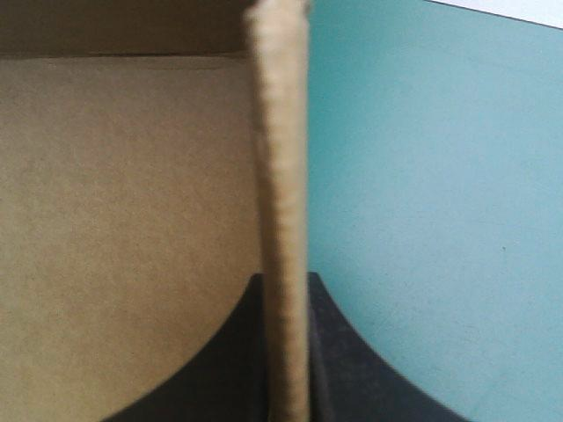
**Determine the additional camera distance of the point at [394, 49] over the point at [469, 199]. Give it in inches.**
Estimated 2.4 inches.

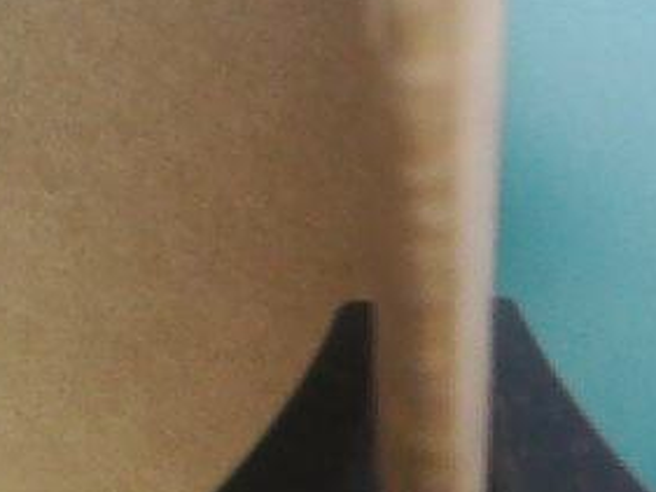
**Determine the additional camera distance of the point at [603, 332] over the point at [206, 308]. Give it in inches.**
Estimated 2.1 inches.

